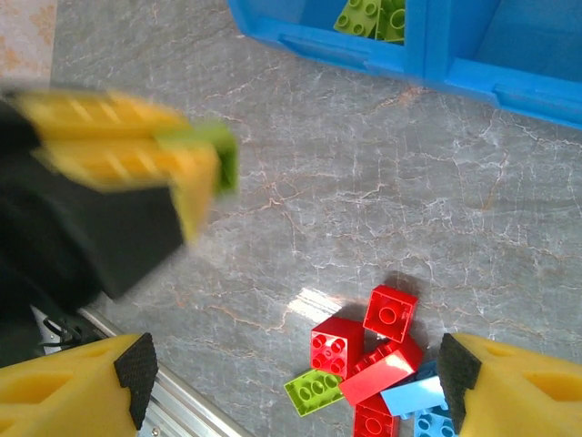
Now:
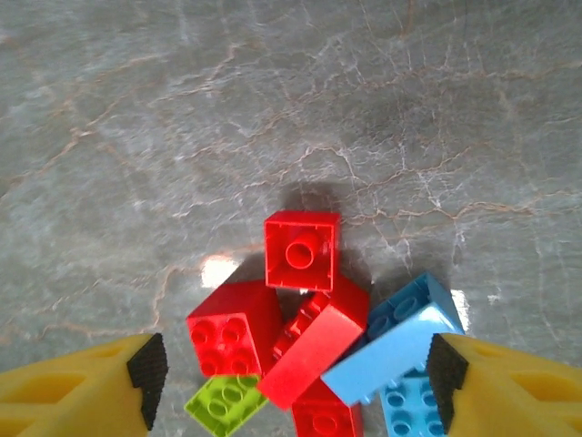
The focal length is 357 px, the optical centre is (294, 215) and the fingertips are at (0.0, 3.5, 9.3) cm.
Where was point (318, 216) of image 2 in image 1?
[405, 296]
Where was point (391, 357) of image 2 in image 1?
[427, 394]
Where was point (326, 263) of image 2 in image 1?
[402, 325]
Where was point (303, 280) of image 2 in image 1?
[385, 331]
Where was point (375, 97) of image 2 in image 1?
[457, 238]
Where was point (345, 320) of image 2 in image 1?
[404, 362]
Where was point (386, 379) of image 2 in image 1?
[421, 408]
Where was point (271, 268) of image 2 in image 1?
[368, 317]
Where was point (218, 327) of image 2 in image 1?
[329, 341]
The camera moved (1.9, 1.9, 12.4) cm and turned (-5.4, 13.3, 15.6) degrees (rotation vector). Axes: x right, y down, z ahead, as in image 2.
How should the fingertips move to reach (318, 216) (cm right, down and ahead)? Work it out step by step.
Match in image 1: (405, 296)
Lens distortion: small
Corrected for the turn = (405, 296) rotated by (5.4, -13.3, -15.6) degrees = (331, 239)
Parallax in y = 239 − 216 = 23 px
Pixels from centre = 239 − 215 = 24 px
Depth = (focal length × move down − pixels from centre × move ahead) / parallax = (357 × 1.9 − 24 × 12.4) / 23 = (678.3 − 297.6) / 23 = 380.7 / 23 = 16.6 cm
Right of the camera = (x − centre x) × depth / focal length = (318 − 294) × 16.6 / 357 = 1.1 cm
Down from the camera = (y − centre y) × depth / focal length = (216 − 215) × 16.6 / 357 = 0.0 cm
Offset = (right, down, depth) − fingertips = (1.1, 0.0, 16.6) − (0.0, 3.5, 9.3) = (1.1, -3.5, 7.3) cm
Would closing now pinch that exact spot? no
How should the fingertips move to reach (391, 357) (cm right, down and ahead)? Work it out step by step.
Match in image 1: (427, 394)
Lens distortion: small
Corrected for the turn = (427, 394) rotated by (5.4, -13.3, -15.6) degrees = (370, 317)
Parallax in y = 317 − 357 = -40 px
Pixels from centre = 317 − 215 = 102 px
Depth = (focal length × move down − pixels from centre × move ahead) / parallax = (357 × 1.9 − 102 × 12.4) / (-40) = (678.3 − 1264.8) / (-40) = -586.5 / (-40) = 14.7 cm
Right of the camera = (x − centre x) × depth / focal length = (391 − 294) × 14.7 / 357 = 4.0 cm
Down from the camera = (y − centre y) × depth / focal length = (357 − 215) × 14.7 / 357 = 5.8 cm
Offset = (right, down, depth) − fingertips = (4.0, 5.8, 14.7) − (0.0, 3.5, 9.3) = (4.0, 2.3, 5.4) cm
Would closing now pinch that exact spot? no
